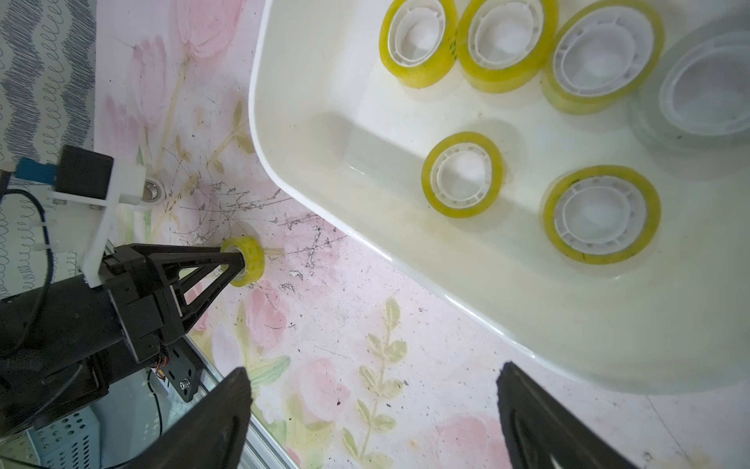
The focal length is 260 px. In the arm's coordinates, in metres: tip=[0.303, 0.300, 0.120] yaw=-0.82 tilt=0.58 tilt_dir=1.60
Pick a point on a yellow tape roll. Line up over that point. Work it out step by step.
Yellow tape roll: at (418, 31)
Spot straight below the gripper: (437, 291)
Gap right in the picture ≈ -0.016 m
Gap up in the picture ≈ 0.164 m
Picture right, in the arm's axes = (cos(yaw), sin(yaw)) = (cos(-0.82), sin(-0.82)) = (0.682, -0.731)
Picture up, in the arm's axes = (-sin(yaw), cos(yaw)) = (0.731, 0.682)
Move = gap right × picture right + gap up × picture up = -0.016 × (0.682, -0.731) + 0.164 × (0.731, 0.682) = (0.109, 0.124) m
Target = tip + move = (0.303, 0.300) + (0.109, 0.124) = (0.412, 0.424) m
Length of the move = √(0.109² + 0.124²) = 0.165 m
Lined up before moving (within 0.02 m)? 0.165 ≥ 0.02, so no
